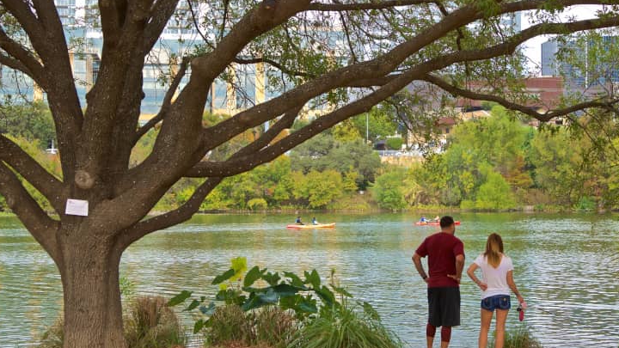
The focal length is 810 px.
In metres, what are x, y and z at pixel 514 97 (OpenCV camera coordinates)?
(2.61, -0.98, 10.40)

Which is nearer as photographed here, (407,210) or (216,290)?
(216,290)

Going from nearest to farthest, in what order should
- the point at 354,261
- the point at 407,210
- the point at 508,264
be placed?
the point at 508,264, the point at 354,261, the point at 407,210

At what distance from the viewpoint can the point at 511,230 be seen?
4113 centimetres

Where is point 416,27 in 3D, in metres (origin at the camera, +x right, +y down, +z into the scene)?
(1.47, -2.01, 11.17)

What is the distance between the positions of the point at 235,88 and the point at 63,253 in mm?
4410

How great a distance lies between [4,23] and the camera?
11.3 metres

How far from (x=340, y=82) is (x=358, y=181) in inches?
2543

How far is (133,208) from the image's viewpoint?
22.5 feet

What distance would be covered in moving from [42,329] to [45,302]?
3.70m

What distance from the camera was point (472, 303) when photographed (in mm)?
16833

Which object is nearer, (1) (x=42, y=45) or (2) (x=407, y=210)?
(1) (x=42, y=45)

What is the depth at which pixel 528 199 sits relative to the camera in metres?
64.8

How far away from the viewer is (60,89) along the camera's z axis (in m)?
7.58

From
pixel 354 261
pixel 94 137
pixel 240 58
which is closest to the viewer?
pixel 94 137

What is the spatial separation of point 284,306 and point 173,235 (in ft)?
102

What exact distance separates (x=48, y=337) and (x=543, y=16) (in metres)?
7.27

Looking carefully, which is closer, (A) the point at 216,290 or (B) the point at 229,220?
(A) the point at 216,290

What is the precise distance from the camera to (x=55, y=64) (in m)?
7.70

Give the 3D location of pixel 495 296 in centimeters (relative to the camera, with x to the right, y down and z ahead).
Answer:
(192, 126, 848)

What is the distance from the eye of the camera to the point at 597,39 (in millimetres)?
10030

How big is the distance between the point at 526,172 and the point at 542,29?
6056 cm

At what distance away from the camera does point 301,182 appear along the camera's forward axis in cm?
6834
